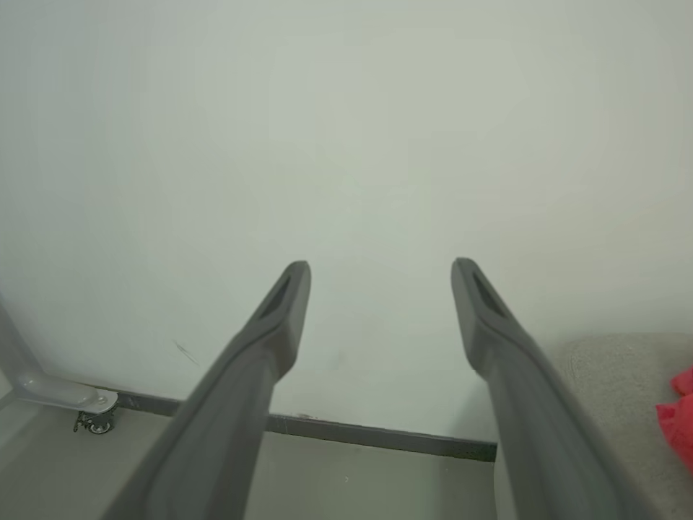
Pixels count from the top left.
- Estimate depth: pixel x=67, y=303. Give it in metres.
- Roughly 0.602 m from the viewpoint.
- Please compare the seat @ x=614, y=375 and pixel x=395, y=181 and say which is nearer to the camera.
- The seat @ x=614, y=375.
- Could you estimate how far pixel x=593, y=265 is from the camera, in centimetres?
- I'd estimate 37.7 cm.
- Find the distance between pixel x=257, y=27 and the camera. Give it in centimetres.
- 33.8 cm, roughly.
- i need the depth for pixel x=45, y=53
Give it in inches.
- 15.6 in.
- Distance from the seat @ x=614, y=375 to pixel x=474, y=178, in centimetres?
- They're about 22.1 cm apart.
